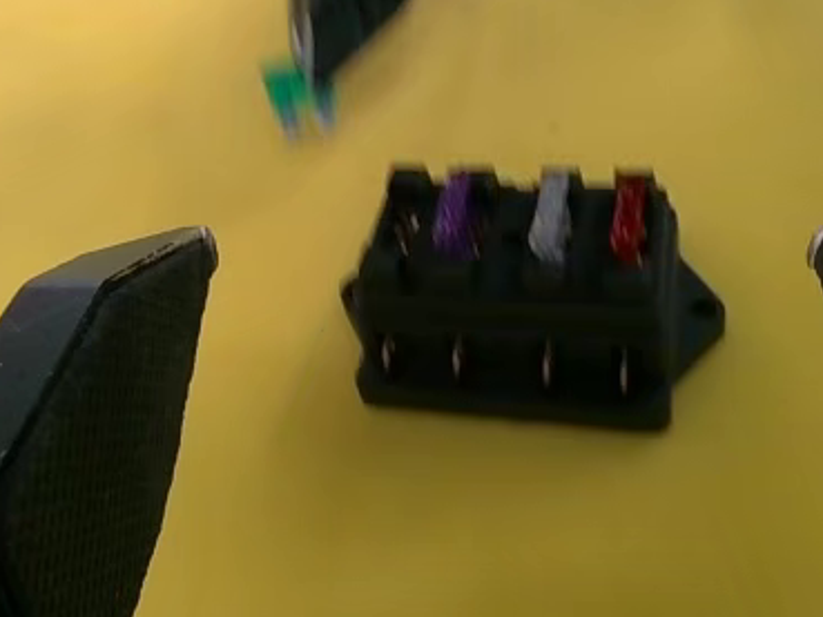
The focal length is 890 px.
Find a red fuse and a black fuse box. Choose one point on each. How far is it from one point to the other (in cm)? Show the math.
Red fuse: pixel (632, 188), depth ≈ 16.9 cm
Black fuse box: pixel (587, 339), depth ≈ 16.4 cm
Difference in the image plane ≈ 2.9 cm
Depth difference = 16.9 − 16.4 = 0.5 cm
Straight-line distance = √(difference in the image plane² + depth difference²) = √(2.9² + 0.5²) = 2.9 cm
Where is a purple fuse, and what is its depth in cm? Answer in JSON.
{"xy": [453, 234], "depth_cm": 17.0}
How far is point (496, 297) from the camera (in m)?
0.165
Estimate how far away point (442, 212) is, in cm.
17.4
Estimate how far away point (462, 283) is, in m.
0.167
